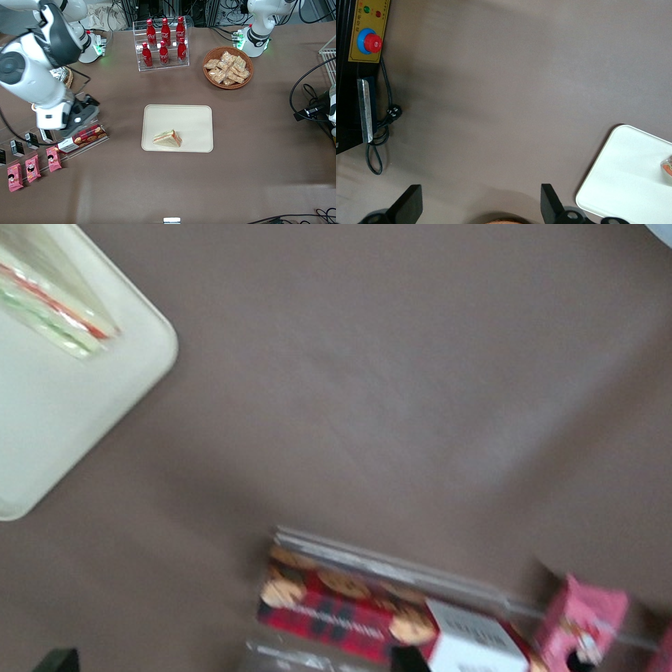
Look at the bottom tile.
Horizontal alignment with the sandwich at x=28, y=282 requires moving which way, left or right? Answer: left
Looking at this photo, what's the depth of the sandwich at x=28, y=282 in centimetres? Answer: 46.3cm
